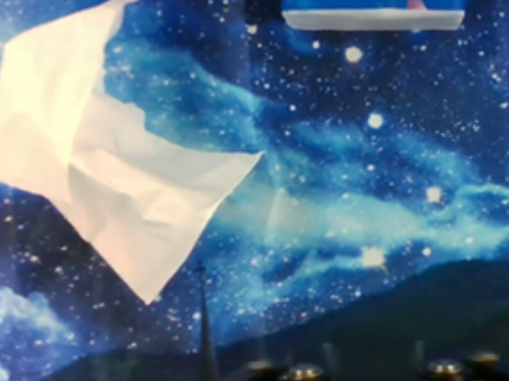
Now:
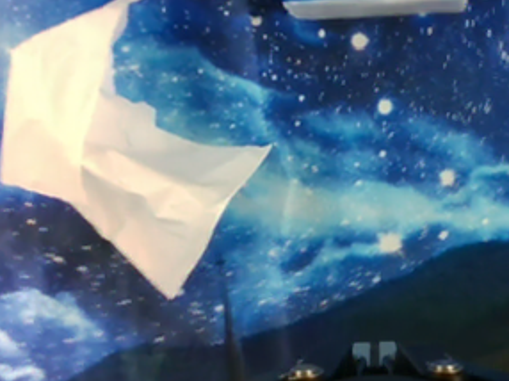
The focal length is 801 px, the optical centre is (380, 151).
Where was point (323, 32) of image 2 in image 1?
[317, 44]
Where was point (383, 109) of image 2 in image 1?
[373, 123]
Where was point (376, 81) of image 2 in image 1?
[367, 94]
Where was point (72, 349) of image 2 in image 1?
[41, 352]
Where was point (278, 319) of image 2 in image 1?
[257, 329]
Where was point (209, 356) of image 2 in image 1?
[183, 365]
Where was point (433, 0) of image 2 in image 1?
[430, 17]
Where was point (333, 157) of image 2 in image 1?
[321, 168]
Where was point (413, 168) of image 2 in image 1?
[401, 183]
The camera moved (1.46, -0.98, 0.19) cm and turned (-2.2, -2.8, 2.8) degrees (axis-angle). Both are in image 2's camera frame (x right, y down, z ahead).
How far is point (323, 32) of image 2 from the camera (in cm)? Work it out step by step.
Same point in image 1: (317, 44)
Lens distortion: small
With the camera's turn undone = (317, 44) rotated by (2.2, 2.8, -2.8) degrees = (350, 15)
Parallax in x = 350 - 323 = 27 px
Pixels from centre = 350 - 380 = -30 px
Depth = (focal length · move right - pixels from centre · move ahead) / parallax = (801 · 1.46 - (-30) · 0.19) / 27 = (1169.46 - (-5.7)) / 27 = 1175.16 / 27 = 43.5 cm
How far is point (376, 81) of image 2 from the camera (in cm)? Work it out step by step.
Same point in image 1: (367, 94)
Lens distortion: small
With the camera's turn undone = (367, 94) rotated by (2.2, 2.8, -2.8) degrees = (403, 63)
Parallax in x = 403 - 376 = 27 px
Pixels from centre = 403 - 380 = 23 px
Depth = (focal length · move right - pixels from centre · move ahead) / parallax = (801 · 1.46 - 23 · 0.19) / 27 = (1169.46 - 4.37) / 27 = 1165.09 / 27 = 43.2 cm
